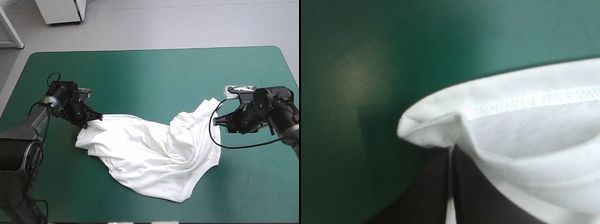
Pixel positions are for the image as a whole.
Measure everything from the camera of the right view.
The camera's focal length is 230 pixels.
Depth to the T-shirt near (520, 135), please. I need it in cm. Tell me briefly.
Estimated at 12.0cm.
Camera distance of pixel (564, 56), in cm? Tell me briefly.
Maybe 10.6cm.
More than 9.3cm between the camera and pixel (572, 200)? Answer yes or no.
yes
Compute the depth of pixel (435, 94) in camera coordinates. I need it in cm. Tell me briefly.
It's roughly 11.1cm from the lens.
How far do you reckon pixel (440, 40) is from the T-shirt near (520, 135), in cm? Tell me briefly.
My estimate is 6.3cm.
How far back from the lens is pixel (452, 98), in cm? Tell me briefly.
Roughly 11.3cm from the viewpoint.
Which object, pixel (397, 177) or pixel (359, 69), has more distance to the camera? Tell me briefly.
Probably pixel (397, 177).
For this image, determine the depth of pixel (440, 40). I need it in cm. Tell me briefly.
It's 10.5cm away.
